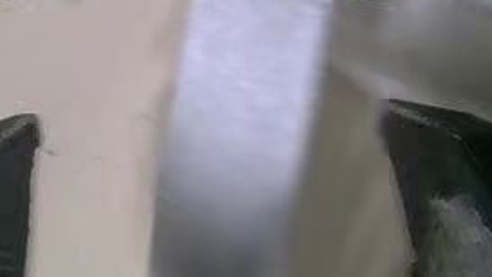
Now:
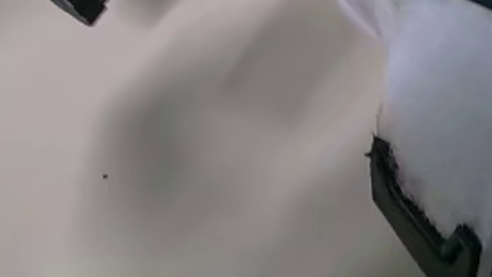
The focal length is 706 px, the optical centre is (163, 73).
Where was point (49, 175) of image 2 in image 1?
hidden
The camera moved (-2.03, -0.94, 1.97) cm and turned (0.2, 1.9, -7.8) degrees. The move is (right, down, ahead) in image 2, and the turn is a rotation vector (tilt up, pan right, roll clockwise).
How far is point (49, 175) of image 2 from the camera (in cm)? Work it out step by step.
In image 1: hidden, so can't triangulate
Depth by eye ≈ 15.6 cm
